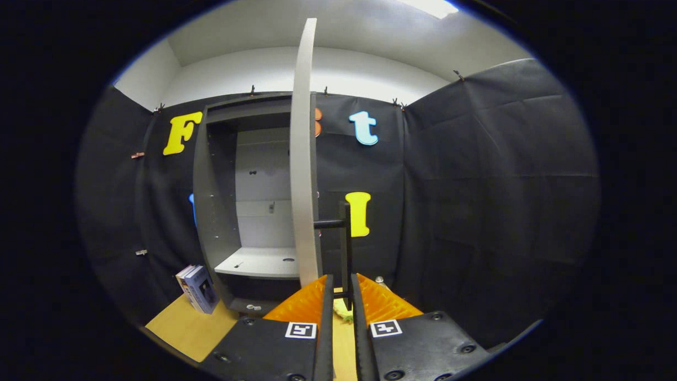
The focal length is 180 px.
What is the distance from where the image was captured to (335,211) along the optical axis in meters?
1.043

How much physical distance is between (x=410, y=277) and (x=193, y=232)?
1373 mm

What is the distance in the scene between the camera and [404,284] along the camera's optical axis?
1053 mm

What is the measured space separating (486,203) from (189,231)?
149.2cm

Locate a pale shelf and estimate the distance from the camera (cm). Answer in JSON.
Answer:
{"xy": [258, 262], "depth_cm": 55.5}

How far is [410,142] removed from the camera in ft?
3.600

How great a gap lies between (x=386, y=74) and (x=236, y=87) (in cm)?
119.2

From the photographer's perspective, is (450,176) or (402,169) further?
(402,169)

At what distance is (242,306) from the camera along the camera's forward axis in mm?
462

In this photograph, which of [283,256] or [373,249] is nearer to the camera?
[283,256]

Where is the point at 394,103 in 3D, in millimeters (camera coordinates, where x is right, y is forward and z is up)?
(409, 1149, 735)

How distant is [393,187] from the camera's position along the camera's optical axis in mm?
1122

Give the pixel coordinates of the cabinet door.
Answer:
(305, 158)

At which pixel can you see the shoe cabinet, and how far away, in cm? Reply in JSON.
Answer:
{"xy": [225, 202], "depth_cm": 62.7}

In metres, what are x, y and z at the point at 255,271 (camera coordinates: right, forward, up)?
(-0.263, 0.475, -0.287)

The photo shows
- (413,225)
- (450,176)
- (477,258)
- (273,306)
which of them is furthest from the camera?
(413,225)

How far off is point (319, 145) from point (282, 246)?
663 millimetres

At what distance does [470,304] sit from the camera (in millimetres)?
545

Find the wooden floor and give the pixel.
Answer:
[186,327]

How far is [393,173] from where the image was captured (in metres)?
1.124

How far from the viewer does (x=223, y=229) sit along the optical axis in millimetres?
579
